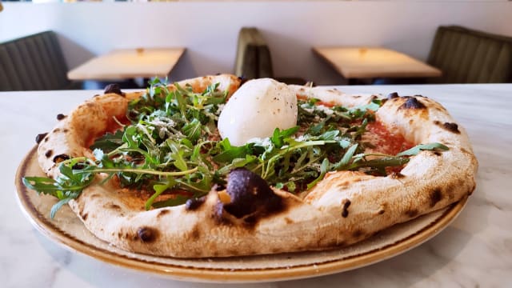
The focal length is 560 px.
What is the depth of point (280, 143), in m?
0.401
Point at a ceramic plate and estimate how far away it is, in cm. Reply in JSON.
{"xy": [227, 266], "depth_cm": 30.3}
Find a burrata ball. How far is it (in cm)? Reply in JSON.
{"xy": [258, 111], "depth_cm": 44.8}
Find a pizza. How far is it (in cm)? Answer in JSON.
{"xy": [250, 167], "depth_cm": 37.8}
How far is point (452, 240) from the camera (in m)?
0.357
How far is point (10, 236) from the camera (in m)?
0.365
